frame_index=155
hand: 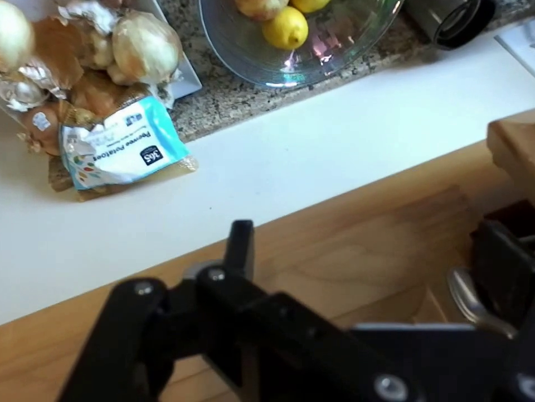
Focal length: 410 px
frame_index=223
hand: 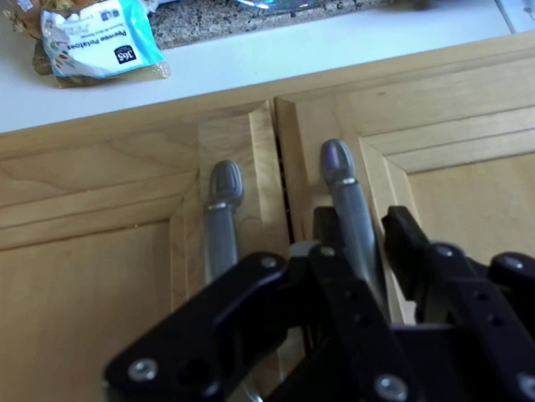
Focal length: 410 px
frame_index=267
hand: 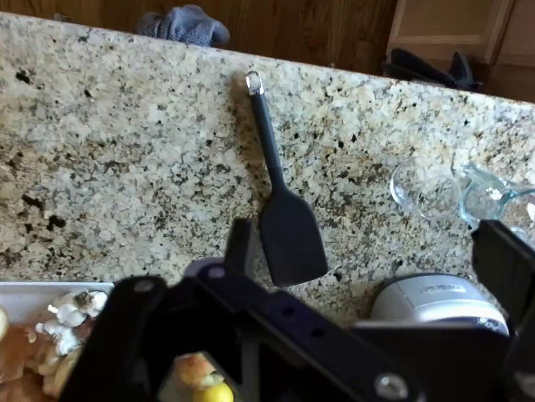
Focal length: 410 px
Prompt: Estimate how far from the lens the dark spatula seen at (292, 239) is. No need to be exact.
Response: approximately 25 inches

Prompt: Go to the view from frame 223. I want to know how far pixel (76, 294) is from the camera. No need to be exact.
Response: approximately 8 inches

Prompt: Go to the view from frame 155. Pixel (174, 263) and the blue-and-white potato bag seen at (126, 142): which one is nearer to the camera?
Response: pixel (174, 263)

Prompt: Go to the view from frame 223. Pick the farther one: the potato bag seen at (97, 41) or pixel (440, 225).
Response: the potato bag seen at (97, 41)

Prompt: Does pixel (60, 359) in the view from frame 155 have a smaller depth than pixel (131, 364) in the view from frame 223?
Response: no

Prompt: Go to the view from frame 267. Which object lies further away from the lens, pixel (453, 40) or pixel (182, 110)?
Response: pixel (453, 40)

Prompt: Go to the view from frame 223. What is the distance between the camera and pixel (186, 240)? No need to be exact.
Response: approximately 8 inches

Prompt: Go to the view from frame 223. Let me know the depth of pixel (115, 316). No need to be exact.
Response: approximately 7 inches

